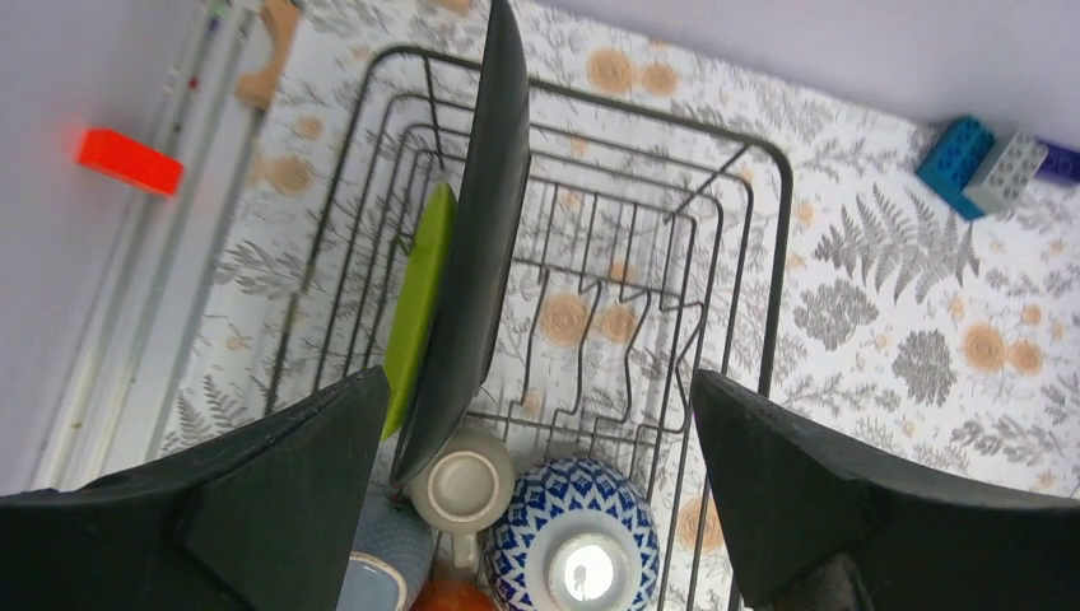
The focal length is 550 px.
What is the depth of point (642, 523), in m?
0.336
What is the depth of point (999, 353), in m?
0.458
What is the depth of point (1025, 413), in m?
0.454
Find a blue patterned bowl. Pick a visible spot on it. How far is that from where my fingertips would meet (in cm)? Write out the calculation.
Where the fingertips would meet: at (534, 380), depth ≈ 14.9 cm
Blue patterned bowl: at (572, 556), depth ≈ 31.0 cm
Forward = object depth - fingertip depth = 31.0 - 14.9 = 16.1 cm
Right of the fingertips ≈ 1.9 cm
Down from the fingertips ≈ 12.1 cm
Total distance = √(forward² + right² + down²) = √(16.1² + 1.9² + 12.1²) = 20.2 cm
